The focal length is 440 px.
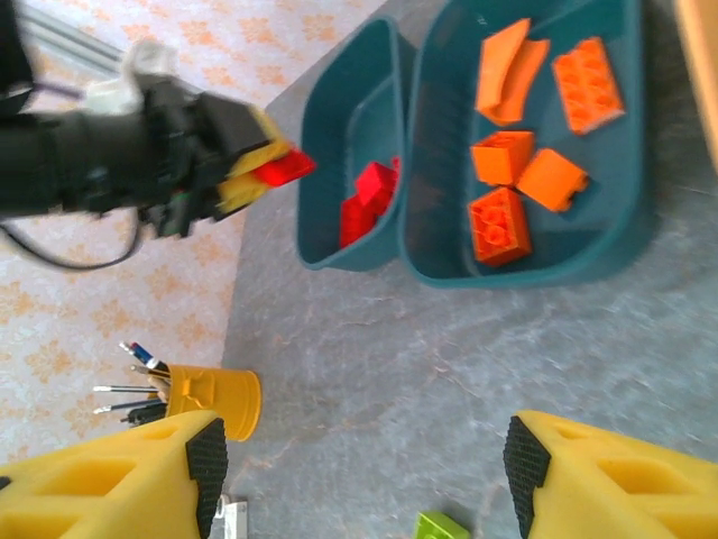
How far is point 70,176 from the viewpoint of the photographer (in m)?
0.230

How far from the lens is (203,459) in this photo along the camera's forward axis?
0.268 ft

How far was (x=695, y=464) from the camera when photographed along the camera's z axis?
0.222ft

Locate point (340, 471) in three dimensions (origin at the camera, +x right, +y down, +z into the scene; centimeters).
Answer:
(-2.2, 19.5, 41.5)

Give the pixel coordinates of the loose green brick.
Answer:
(443, 526)

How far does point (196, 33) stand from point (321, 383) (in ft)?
1.794

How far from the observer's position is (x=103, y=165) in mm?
239

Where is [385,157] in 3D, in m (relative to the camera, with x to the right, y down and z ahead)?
(0.024, -0.117, 0.474)

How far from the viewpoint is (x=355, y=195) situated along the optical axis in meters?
0.460

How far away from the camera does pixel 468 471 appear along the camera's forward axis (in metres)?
0.311

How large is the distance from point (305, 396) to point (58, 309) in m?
0.406

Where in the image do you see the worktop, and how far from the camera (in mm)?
(370,372), 415 mm

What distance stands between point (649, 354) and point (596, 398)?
0.129 feet

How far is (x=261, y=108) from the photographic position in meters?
0.814

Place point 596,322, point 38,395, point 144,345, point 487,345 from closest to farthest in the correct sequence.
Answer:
point 596,322, point 487,345, point 38,395, point 144,345

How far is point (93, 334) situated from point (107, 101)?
0.476m

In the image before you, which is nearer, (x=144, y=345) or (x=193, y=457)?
(x=193, y=457)

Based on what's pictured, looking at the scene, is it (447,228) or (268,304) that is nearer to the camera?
(447,228)

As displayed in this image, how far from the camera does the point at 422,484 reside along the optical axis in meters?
0.339
